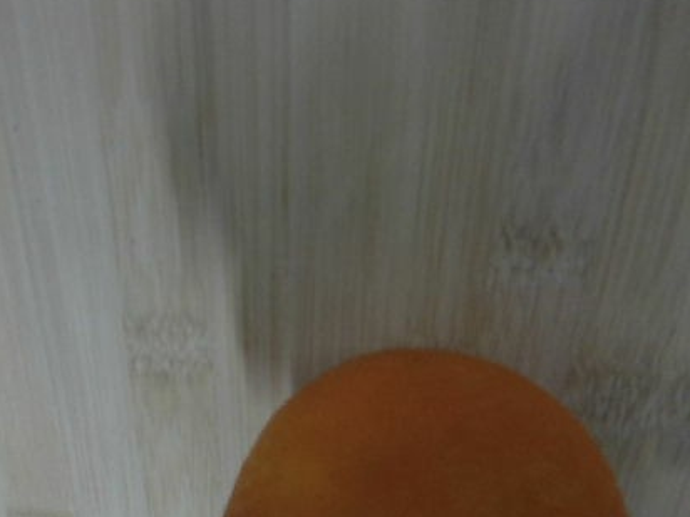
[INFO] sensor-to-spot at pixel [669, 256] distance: 145 millimeters
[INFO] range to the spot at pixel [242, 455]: 178 millimeters
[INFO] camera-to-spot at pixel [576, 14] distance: 126 millimeters
